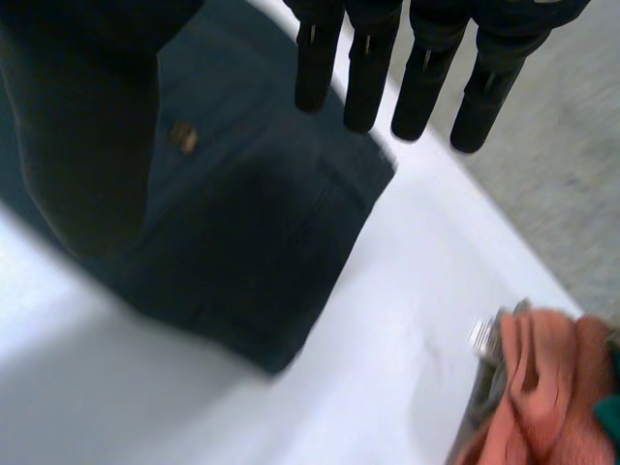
Prompt: need distance the desk at (368,357) to point (182,413)
A rough figure will do. Write numbers in words.
Response: one hundred thirty-seven millimetres

Prompt: need distance point (427,147) to point (423,337)
A rough figure will do. Write numbers in words.
Response: three hundred forty-seven millimetres

Prompt: need distance point (409,421) to point (187,277)
A rough figure will do. Write numbers in words.
Response: one hundred eighty-one millimetres

Prompt: need distance point (535,176) to point (404,317)
A rough figure will do. Write numbers in words.
Response: four hundred millimetres

Prompt: How far back from the lens is the desk at (368,357)? A rough figure will do. Write numbers in words.
Response: two hundred seventy-one millimetres

